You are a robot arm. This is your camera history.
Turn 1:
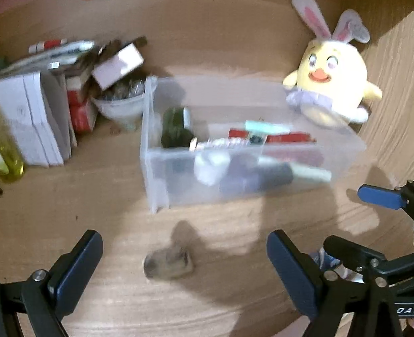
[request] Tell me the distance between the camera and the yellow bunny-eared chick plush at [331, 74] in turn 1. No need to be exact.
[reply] ~285 mm.
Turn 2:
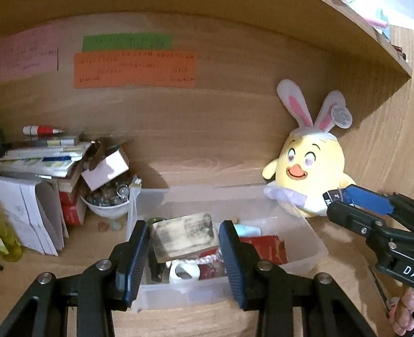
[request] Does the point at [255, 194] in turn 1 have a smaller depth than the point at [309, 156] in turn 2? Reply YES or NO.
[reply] YES.
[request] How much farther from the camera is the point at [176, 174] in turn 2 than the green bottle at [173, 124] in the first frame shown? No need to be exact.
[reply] 186 mm.
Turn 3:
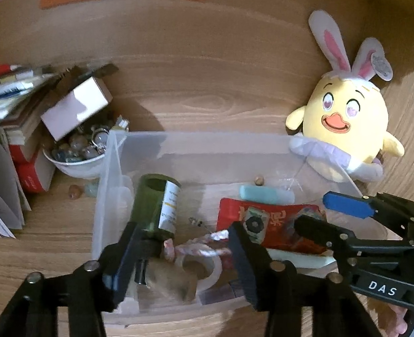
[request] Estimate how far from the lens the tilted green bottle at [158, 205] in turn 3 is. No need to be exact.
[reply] ~159 mm.
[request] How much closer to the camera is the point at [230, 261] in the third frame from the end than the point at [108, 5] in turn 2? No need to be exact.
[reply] 30 mm.
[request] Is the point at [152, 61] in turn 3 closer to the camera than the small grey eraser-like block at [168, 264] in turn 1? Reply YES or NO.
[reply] NO.
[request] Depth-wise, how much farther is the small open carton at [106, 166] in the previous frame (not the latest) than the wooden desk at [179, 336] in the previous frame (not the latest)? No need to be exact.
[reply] ~105 mm.
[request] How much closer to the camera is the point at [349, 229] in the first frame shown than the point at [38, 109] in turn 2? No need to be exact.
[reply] 59 mm.
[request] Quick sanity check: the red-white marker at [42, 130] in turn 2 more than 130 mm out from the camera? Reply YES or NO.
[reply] YES.
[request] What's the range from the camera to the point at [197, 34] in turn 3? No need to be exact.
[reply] ~225 mm.
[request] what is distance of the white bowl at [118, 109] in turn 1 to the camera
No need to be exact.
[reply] ~262 mm.
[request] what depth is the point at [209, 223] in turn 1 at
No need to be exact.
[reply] ~197 mm.
